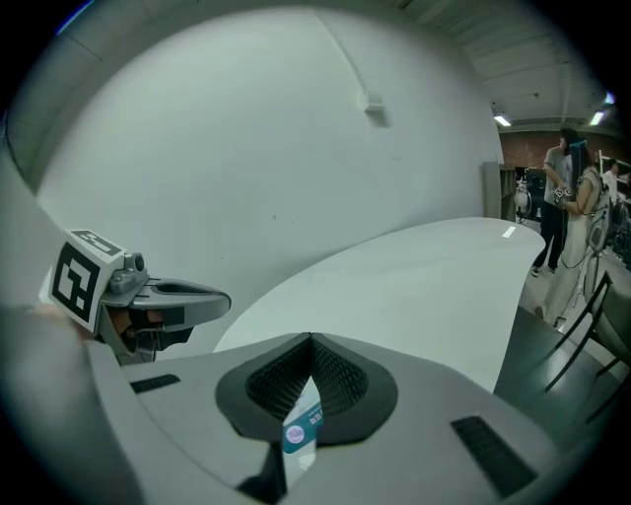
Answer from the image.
Query: What's the distance to the spot at (274, 251) from the camera position?
1. 550mm
2. 259mm
Result: 1
Query: Estimate how far from the lens the spot at (428, 201) is.
1. 6176mm
2. 1352mm
3. 632mm
4. 2889mm
Result: 3
Query: how far is the spot at (300, 131) from the spot at (281, 281) in real life
1. 1153mm
2. 572mm
Result: 2
Query: Please give distance of the spot at (210, 148) from the spot at (242, 200).
1. 228mm
2. 120mm
3. 63mm
4. 33mm
Result: 1
Query: Is the spot at (302, 257) in excess of 270mm from the lens?
1. Yes
2. No
Result: 1
